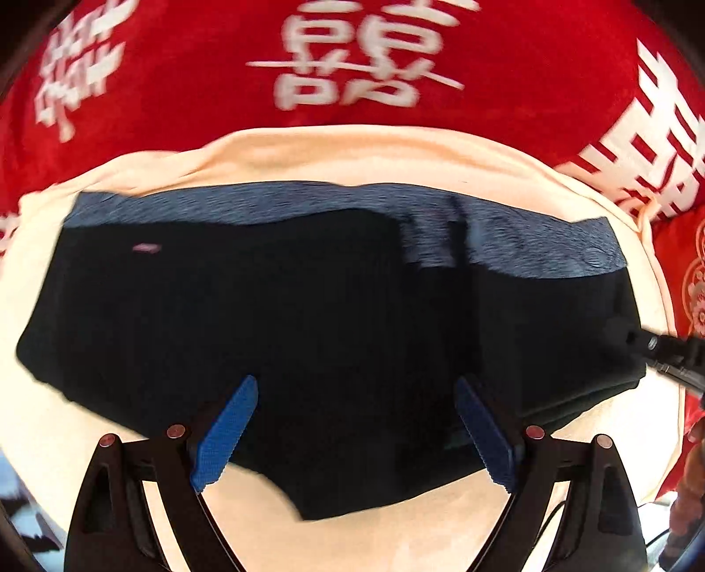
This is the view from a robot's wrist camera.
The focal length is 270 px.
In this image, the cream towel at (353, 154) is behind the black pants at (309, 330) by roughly 68 mm.
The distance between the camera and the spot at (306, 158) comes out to 220 mm.
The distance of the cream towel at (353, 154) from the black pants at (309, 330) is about 166 mm.
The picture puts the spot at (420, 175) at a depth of 221 mm.
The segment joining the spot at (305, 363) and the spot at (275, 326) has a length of 28 mm.
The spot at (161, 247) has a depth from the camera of 166 mm.
